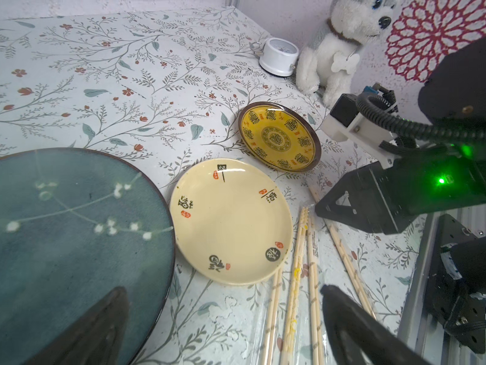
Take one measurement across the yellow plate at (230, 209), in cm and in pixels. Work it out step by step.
Real size: about 14.6 cm
Opposite edges: (220, 158), (244, 284)
Size in the image = sqrt((244 - 220)^2 + (284 - 158)^2) = 128 px
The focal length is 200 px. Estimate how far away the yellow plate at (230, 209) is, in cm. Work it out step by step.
Depth = focal length * real size / size in the image = 200 * 14.6 / 128 = 22.8 cm
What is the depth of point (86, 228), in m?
0.197
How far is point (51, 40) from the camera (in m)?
0.343
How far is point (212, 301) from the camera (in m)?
0.199
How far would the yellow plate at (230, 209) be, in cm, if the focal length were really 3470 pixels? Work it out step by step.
Depth = focal length * real size / size in the image = 3470 * 14.6 / 128 = 395.8 cm
